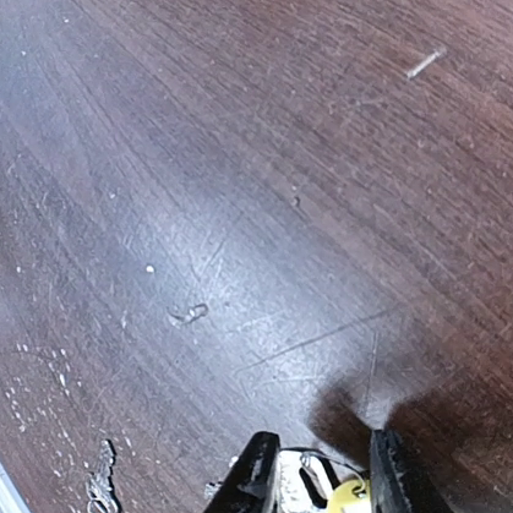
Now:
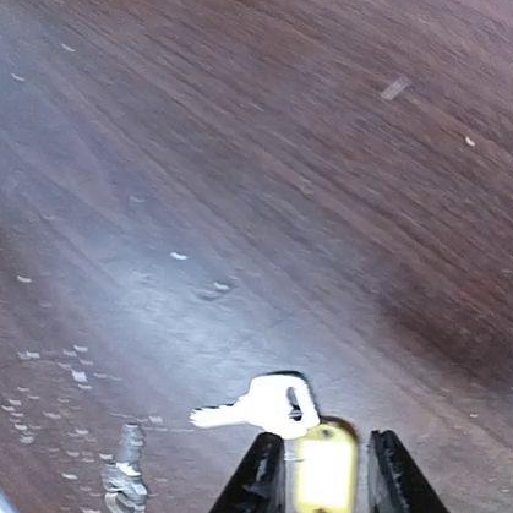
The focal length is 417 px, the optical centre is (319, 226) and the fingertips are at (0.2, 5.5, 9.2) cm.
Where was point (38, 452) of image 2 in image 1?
[31, 442]
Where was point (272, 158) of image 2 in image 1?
[256, 155]
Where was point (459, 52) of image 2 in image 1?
out of view
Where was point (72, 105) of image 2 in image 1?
[64, 83]
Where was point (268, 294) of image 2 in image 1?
[241, 330]
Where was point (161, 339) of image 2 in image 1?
[131, 360]
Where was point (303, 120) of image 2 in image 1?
[296, 105]
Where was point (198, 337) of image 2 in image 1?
[167, 364]
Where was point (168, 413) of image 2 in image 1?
[137, 438]
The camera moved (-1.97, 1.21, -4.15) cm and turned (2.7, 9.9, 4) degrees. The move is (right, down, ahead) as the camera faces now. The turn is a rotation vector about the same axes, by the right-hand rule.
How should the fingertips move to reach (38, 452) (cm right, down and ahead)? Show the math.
In image 1: (31, 442)
Lens distortion: too large to triangulate
Depth ≈ 18.9 cm
Right of the camera ≈ -17.3 cm
Down from the camera ≈ 13.9 cm
From the fingertips = (right, down, depth) − fingertips = (-17.3, 13.9, 18.9) − (0.2, 5.5, 9.2) = (-17.5, 8.4, 9.7) cm
Between the fingers? no
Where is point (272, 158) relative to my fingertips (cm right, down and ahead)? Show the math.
In image 1: (256, 155)
Lens distortion: small
Corrected for the turn = (256, 155) rotated by (-2.7, -9.9, -4) degrees = (176, 180)
Shift in x = 176 − 272 = -96 px
Pixels from centre = 176 − 319 = -143 px
Depth = (focal length × move right − pixels from centre × move ahead) ÷ shift = (417 × (-1.97) − (-143) × (-4.15)) ÷ (-96) = (-821.49 − 593.45) ÷ (-96) = -1414.94 ÷ (-96) = 14.7 cm
Right of the camera = (x − centre x) × depth ÷ focal length = (272 − 319) × 14.7 ÷ 417 = -1.7 cm
Down from the camera = (y − centre y) × depth ÷ focal length = (158 − 226) × 14.7 ÷ 417 = -2.4 cm
From the fingertips = (right, down, depth) − fingertips = (-1.7, -2.4, 14.7) − (0.2, 5.5, 9.2) = (-1.9, -7.9, 5.5) cm
Between the fingers? no
